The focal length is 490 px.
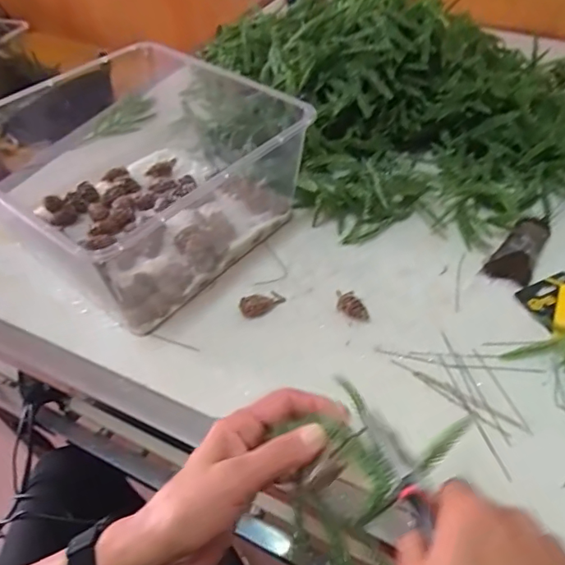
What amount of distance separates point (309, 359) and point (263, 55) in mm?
481

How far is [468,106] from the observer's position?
0.66m

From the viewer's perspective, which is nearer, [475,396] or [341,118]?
[475,396]

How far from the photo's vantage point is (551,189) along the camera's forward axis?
640 mm

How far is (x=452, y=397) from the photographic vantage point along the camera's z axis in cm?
46.0

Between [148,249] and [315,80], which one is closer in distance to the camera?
[148,249]

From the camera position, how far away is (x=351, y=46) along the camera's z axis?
2.128 feet

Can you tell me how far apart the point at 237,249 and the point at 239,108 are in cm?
24.9

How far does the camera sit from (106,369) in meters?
0.49

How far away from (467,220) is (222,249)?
0.30 m

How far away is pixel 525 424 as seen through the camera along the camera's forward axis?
44.2 cm

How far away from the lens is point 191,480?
11.11 inches

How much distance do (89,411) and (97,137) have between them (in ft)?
1.33

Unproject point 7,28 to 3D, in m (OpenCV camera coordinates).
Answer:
(-0.697, -0.645, 1.274)

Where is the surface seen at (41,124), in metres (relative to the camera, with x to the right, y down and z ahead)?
(-0.545, -0.358, 1.131)

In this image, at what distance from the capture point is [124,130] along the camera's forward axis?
0.77 metres

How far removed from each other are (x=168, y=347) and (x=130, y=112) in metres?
0.46

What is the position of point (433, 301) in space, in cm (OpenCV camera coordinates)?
(16.8, 2.2, 54.5)

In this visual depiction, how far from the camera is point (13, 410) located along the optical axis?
27.10 inches

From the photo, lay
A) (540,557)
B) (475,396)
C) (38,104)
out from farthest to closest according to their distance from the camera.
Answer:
(38,104) > (475,396) > (540,557)

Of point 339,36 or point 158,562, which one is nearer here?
point 158,562

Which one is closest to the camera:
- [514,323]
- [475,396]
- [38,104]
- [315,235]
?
[475,396]

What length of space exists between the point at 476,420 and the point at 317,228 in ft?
0.98
